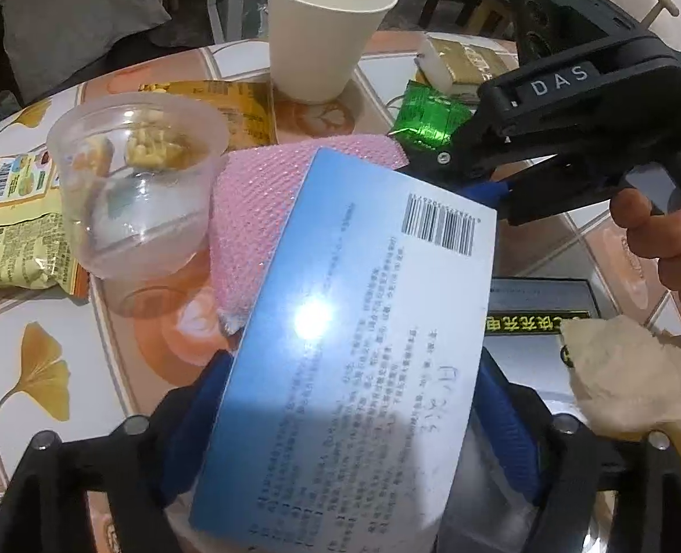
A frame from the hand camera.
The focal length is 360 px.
- From where the camera stands, is the surface at (113, 319) or the surface at (605, 276) closer?
- The surface at (113, 319)
- Compute the depth of the surface at (466, 57) in camera coordinates. I need it in centimeters.
- 22.9 cm
- Does the surface at (293, 214) sit beyond the 8 cm mark from the camera?
- Yes
- Which is farther out, the surface at (640, 223) or the surface at (429, 138)?
- The surface at (429, 138)
- What's the camera's distance to the surface at (564, 338)? I need it in centimeters.
- 12.7 cm
- From the surface at (429, 138), how far is the surface at (640, 223)? I need it in centimeters.
- 12.8 cm
- Distance, the surface at (113, 319) to the surface at (466, 57)? I need it in centimeters.
- 29.5 cm
